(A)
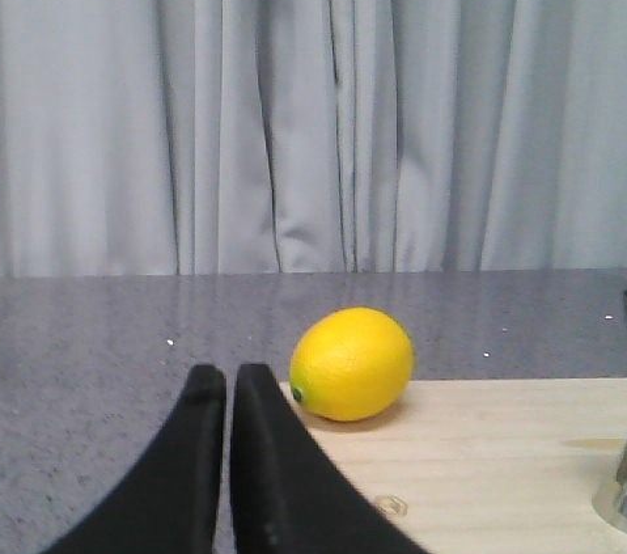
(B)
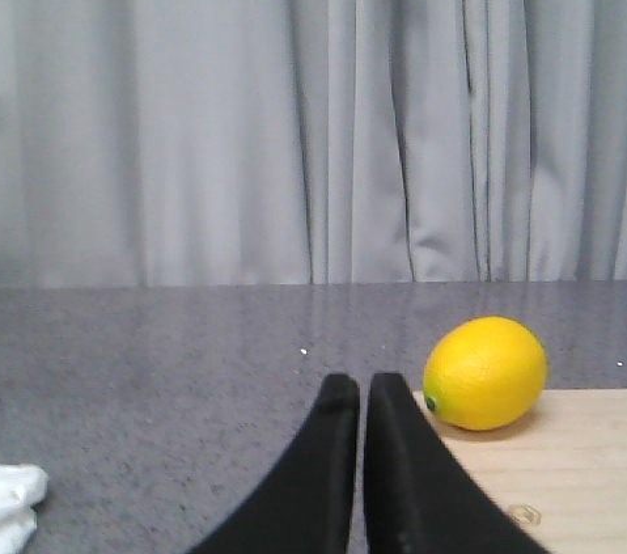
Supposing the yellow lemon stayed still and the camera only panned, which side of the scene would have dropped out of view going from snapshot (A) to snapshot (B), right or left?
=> right
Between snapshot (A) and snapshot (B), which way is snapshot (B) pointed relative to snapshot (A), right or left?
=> left
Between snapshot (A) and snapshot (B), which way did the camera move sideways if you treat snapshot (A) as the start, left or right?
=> left
